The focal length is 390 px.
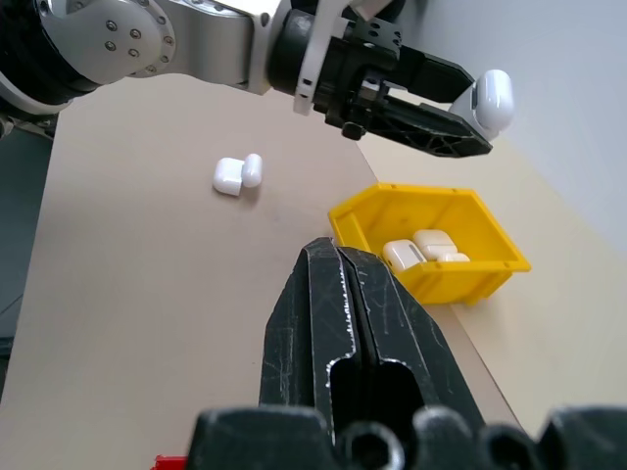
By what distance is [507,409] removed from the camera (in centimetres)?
33.9

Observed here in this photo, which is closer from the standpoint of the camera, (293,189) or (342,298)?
(342,298)

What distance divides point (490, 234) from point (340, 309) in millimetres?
395

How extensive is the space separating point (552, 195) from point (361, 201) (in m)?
0.465

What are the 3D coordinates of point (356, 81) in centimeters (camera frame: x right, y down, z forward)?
(2.7, -8.8, 22.3)

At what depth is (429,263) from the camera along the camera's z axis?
330 mm

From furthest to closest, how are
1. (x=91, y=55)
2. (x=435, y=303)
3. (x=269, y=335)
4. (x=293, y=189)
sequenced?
(x=293, y=189), (x=435, y=303), (x=91, y=55), (x=269, y=335)

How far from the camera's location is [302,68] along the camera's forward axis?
0.216 m

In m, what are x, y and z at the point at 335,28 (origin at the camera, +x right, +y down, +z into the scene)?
(0.013, -0.108, 0.203)

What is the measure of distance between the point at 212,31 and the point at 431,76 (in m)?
0.139

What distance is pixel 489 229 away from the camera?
414 mm

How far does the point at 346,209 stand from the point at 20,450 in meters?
0.305

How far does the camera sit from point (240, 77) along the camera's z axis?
9.12 inches

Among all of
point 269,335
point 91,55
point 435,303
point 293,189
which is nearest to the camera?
point 269,335

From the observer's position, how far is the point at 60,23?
0.201m

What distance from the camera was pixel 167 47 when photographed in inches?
8.38

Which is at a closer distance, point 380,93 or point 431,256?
point 380,93

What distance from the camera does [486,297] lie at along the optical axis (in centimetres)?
39.5

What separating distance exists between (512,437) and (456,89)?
0.818 feet

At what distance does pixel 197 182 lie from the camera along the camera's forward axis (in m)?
0.418

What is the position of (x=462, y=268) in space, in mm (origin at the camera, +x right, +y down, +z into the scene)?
(135, 31, 342)

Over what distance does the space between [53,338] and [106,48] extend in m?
0.195

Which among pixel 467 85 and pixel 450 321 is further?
pixel 450 321
